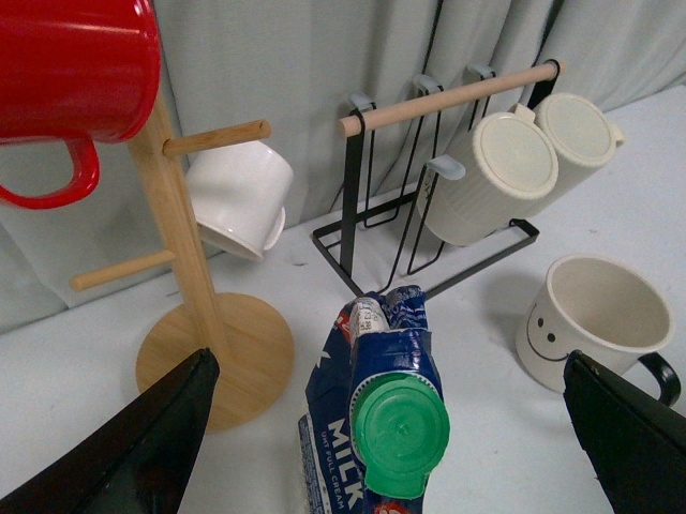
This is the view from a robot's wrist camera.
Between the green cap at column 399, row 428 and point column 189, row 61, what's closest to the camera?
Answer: The green cap at column 399, row 428 is closer to the camera.
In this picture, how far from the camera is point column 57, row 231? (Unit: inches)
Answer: 11.8 in from the camera.
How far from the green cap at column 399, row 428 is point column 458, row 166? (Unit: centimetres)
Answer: The distance is about 21.3 cm.
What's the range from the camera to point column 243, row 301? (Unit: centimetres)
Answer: Depth: 38.8 cm.
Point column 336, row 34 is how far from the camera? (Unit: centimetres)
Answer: The camera is 32.4 cm from point column 336, row 34.
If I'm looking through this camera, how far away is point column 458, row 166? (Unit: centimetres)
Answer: About 29.5 cm.
